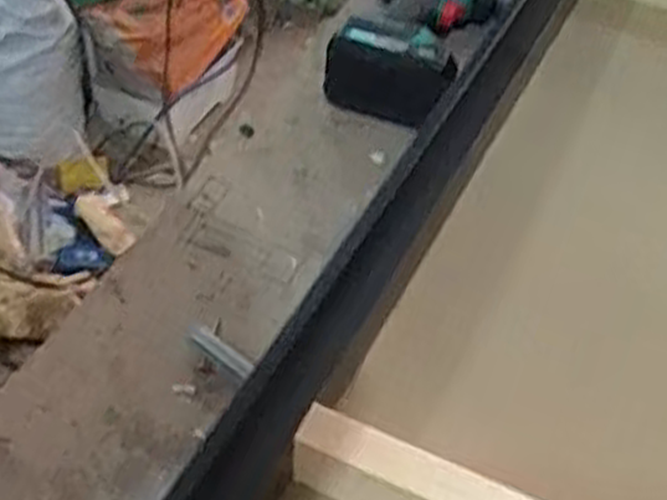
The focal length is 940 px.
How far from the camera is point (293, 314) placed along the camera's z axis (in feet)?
2.28

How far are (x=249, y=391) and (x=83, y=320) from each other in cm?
14.2

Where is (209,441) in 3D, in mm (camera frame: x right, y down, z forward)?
(-81, 125, 621)

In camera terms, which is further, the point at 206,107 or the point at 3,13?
the point at 206,107

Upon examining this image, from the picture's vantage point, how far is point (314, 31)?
269.5cm

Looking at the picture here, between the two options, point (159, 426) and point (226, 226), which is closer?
point (159, 426)

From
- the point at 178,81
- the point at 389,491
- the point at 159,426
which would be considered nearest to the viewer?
the point at 389,491

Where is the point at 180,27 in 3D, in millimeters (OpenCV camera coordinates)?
(-341, -496, 2089)

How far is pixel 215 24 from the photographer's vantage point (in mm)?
2112

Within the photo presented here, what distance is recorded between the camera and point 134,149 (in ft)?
6.89

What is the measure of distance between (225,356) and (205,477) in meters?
0.10

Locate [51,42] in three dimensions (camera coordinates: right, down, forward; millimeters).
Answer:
(-558, -411, 1861)

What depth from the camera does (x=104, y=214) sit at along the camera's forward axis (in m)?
1.87

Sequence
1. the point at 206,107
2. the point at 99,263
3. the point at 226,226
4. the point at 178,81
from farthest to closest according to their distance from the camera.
1. the point at 206,107
2. the point at 178,81
3. the point at 99,263
4. the point at 226,226

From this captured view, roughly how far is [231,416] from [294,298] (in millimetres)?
116

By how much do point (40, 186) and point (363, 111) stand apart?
126.9 cm

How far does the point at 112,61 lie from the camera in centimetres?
204.3

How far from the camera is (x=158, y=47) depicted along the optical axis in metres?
1.95

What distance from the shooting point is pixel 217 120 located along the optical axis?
84.57 inches

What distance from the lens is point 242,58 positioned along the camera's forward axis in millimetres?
2273

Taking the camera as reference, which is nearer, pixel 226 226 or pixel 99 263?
pixel 226 226

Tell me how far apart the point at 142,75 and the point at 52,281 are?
21.00 inches

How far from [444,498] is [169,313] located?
0.30 metres
